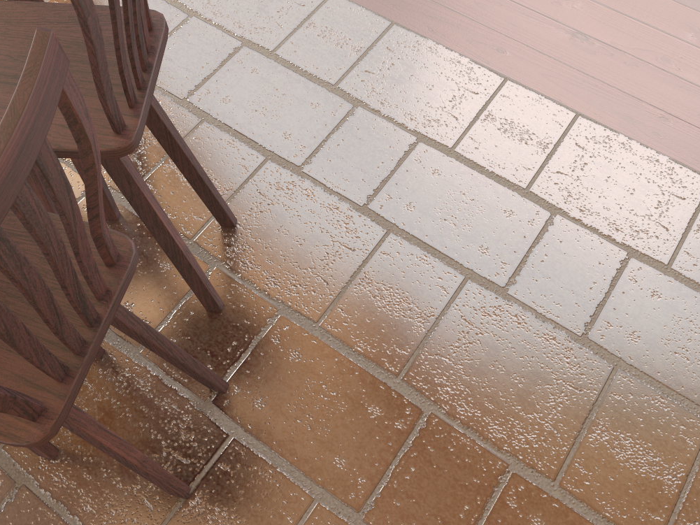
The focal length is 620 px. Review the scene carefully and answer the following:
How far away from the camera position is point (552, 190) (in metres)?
2.15

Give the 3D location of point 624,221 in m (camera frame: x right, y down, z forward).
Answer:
(0.93, -0.14, 2.10)

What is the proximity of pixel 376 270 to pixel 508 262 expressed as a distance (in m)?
0.43

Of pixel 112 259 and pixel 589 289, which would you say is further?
pixel 589 289

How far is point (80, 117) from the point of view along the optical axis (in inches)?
29.7

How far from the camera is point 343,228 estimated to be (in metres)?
2.08

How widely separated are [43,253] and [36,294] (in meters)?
0.05

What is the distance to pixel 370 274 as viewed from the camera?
2007 millimetres

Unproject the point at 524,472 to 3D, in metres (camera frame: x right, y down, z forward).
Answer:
(0.49, 0.59, 1.73)

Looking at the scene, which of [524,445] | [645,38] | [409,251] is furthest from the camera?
[645,38]

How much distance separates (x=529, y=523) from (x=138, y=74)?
147cm

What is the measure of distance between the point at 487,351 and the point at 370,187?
688mm

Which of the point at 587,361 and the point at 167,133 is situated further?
the point at 587,361

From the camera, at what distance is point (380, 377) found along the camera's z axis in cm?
186

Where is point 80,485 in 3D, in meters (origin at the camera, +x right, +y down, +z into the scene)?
(-0.74, 0.62, 1.72)

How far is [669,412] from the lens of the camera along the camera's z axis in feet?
5.94

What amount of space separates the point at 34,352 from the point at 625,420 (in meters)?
1.59

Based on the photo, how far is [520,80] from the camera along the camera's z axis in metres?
2.38

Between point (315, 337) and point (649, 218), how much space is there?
47.3 inches

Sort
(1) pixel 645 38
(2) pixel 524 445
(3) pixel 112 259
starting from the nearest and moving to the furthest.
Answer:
1. (3) pixel 112 259
2. (2) pixel 524 445
3. (1) pixel 645 38

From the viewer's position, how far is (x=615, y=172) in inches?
86.2

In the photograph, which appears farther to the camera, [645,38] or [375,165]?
[645,38]

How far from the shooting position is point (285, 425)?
179 centimetres
